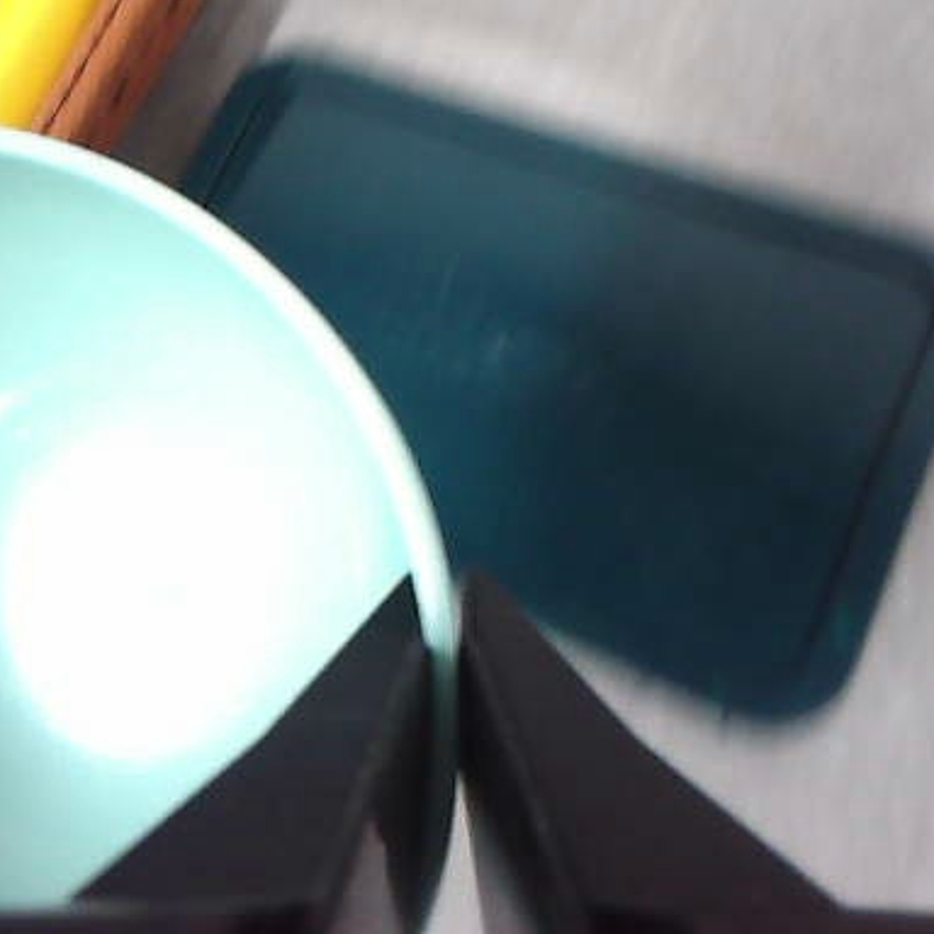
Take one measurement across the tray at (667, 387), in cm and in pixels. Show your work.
True size ≈ 14.5 cm
Edge pixels: (467, 564), (618, 158)
Apparent size = √((618 - 467)² + (564 - 158)²) = 433 px
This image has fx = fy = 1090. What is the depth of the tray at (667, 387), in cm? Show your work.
Distance = focal length × true size / apparent size = 1090 × 14.5 / 433 = 36.5 cm
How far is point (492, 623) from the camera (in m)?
0.107
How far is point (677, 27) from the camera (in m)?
0.388
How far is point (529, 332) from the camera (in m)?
0.363
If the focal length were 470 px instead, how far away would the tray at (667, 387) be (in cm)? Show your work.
Distance = focal length × true size / apparent size = 470 × 14.5 / 433 = 15.7 cm
